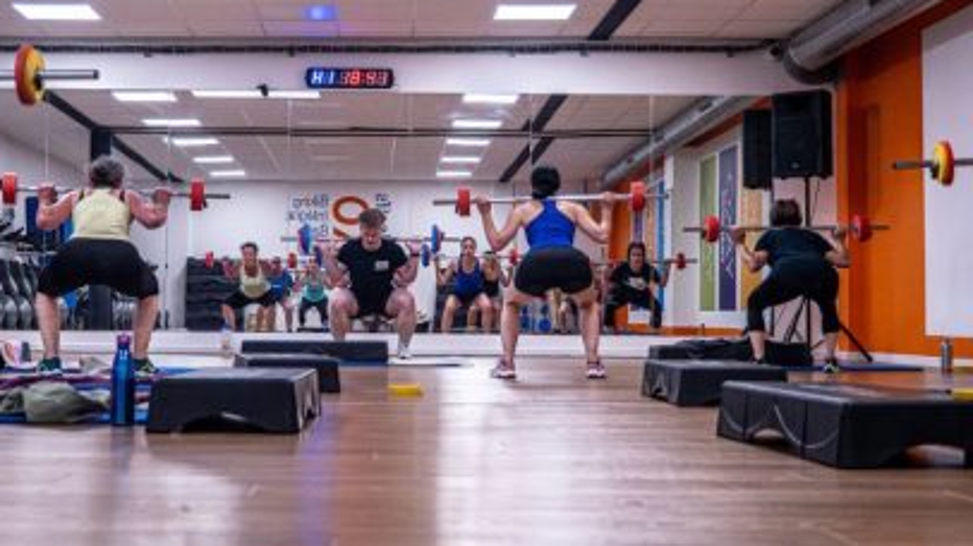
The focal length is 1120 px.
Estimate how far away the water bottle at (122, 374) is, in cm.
319.5
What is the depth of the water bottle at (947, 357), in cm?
729.9
